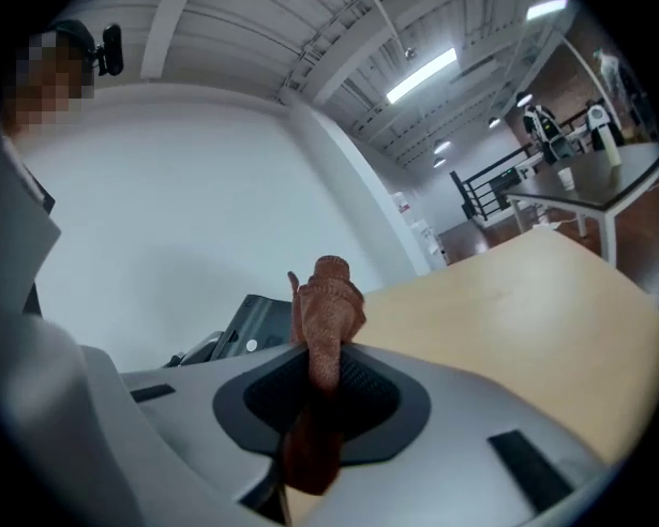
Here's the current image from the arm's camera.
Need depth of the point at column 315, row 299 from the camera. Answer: 105 millimeters.
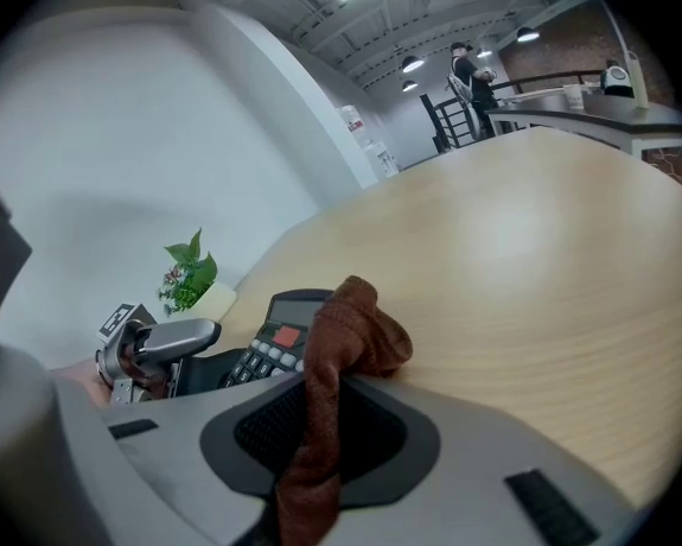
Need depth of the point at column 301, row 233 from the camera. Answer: 590 millimeters.
